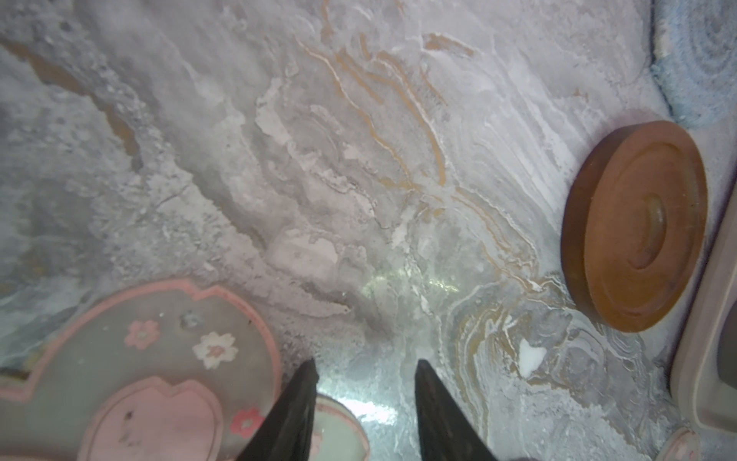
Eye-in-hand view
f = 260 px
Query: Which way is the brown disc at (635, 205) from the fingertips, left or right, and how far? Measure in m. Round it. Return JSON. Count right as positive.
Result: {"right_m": 0.15}
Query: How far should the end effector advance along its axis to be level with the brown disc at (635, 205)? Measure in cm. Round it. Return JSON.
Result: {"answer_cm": 7}
